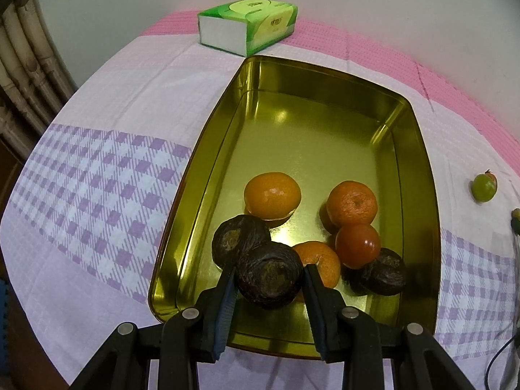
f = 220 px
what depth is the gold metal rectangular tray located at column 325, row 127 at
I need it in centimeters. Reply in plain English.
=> The camera is separated from the gold metal rectangular tray located at column 325, row 127 by 20.7 centimeters.
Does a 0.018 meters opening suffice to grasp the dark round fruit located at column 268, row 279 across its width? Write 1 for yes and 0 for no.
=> 0
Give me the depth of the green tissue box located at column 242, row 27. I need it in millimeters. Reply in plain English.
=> The green tissue box located at column 242, row 27 sits 209 millimeters from the camera.
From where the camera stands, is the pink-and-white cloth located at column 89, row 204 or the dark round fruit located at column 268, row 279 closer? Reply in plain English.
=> Looking at the pink-and-white cloth located at column 89, row 204 and the dark round fruit located at column 268, row 279, the camera sits closer to the dark round fruit.
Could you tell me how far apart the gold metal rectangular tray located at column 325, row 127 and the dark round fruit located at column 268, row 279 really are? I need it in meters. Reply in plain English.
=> The vector from the gold metal rectangular tray located at column 325, row 127 to the dark round fruit located at column 268, row 279 has a length of 0.166 meters.
